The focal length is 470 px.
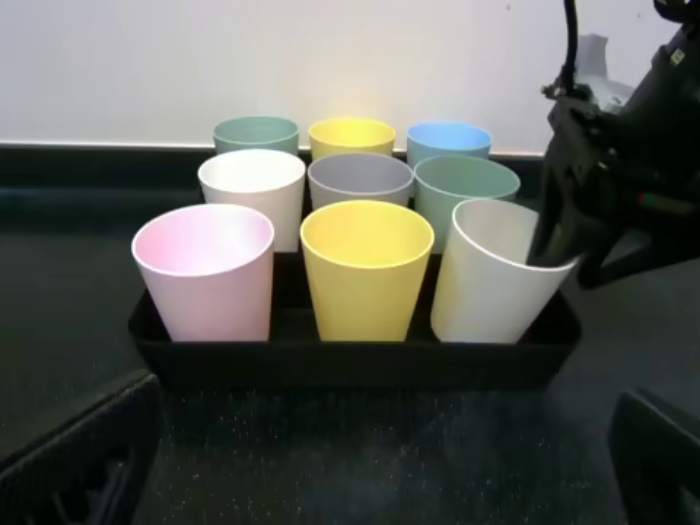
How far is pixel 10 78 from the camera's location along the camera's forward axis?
0.48 metres

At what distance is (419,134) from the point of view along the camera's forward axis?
1.500 ft

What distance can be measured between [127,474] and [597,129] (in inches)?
9.14

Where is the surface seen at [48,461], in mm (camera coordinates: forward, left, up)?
(67, 42, -28)

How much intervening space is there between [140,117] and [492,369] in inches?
16.84

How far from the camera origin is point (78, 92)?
48.2cm

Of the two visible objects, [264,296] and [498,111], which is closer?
[264,296]

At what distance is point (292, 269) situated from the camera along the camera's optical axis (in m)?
0.34

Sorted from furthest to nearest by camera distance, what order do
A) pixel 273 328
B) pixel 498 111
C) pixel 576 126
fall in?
pixel 498 111 → pixel 273 328 → pixel 576 126

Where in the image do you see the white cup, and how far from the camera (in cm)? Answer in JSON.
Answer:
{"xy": [498, 274], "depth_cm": 25.2}

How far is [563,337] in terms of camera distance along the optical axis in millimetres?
289

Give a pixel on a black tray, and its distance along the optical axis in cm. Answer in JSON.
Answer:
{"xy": [341, 358], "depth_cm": 27.3}

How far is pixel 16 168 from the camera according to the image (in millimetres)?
510

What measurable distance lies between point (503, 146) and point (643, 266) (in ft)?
0.94

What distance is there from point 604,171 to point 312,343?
16.9 cm

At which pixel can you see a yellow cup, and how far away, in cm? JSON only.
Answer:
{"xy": [365, 270], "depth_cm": 24.6}

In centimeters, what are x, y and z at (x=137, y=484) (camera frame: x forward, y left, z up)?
(9.1, 4.1, -4.3)

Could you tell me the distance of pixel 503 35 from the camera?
433mm

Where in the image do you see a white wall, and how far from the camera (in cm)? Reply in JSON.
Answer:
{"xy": [124, 59], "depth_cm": 46.4}

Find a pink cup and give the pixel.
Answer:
[204,273]

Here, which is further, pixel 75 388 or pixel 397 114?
pixel 397 114

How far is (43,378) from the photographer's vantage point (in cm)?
29.5
